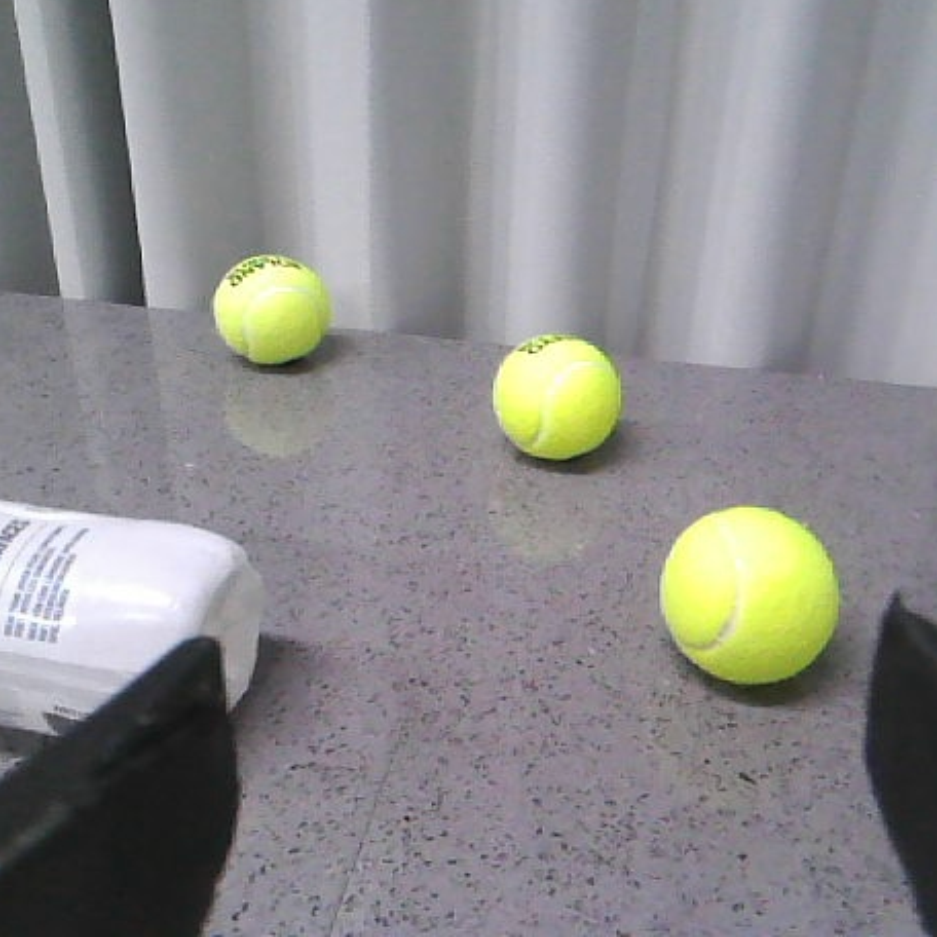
The yellow-green Wilson ball at <751, 588> less wide than 4 centimeters?
Answer: No.
